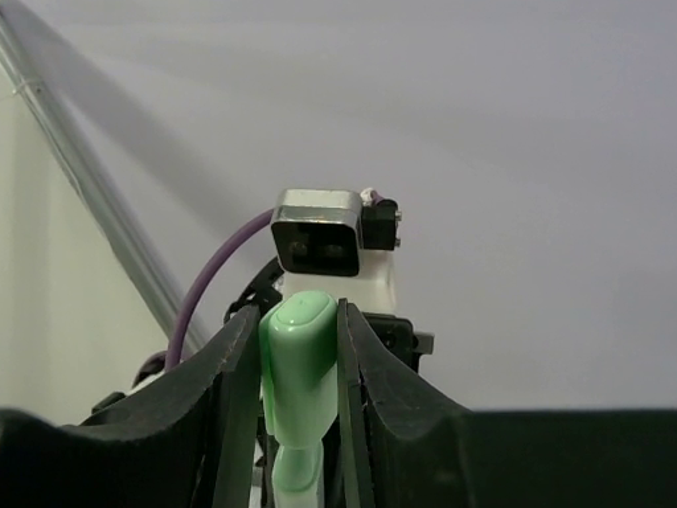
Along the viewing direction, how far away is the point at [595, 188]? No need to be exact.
Estimated at 56cm.
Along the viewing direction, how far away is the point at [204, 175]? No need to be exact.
Estimated at 68cm.
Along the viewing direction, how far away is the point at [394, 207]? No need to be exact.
Estimated at 25cm.
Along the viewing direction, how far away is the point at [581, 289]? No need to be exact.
Estimated at 60cm.
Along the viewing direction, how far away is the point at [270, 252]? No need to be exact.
Estimated at 68cm.
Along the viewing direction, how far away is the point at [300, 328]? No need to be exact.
Estimated at 13cm.
